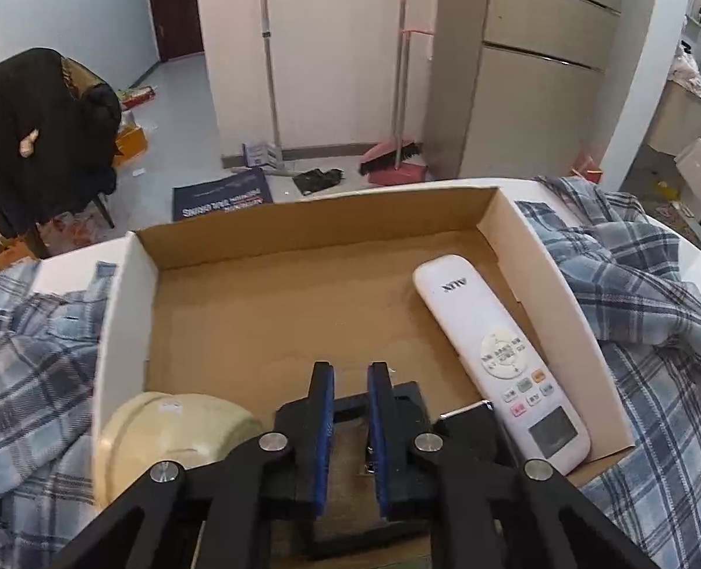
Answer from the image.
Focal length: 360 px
Prompt: I want to know how far the open cardboard box at <135, 295> is from the camera.
A. 179 mm
B. 317 mm
Response: A.

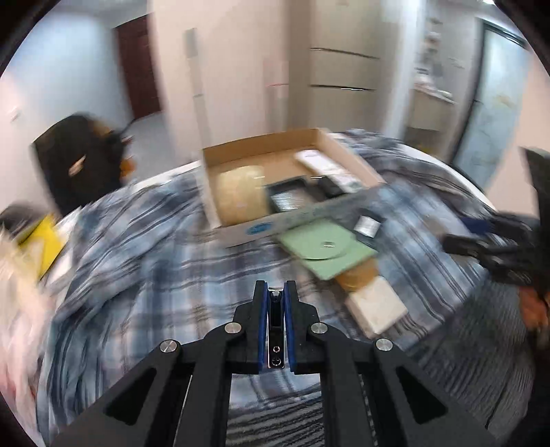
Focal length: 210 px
Prompt: I want to know how far the cardboard box at <241, 234> is from the camera.
A. 236 mm
B. 66 mm
C. 125 mm
D. 447 mm
Response: A.

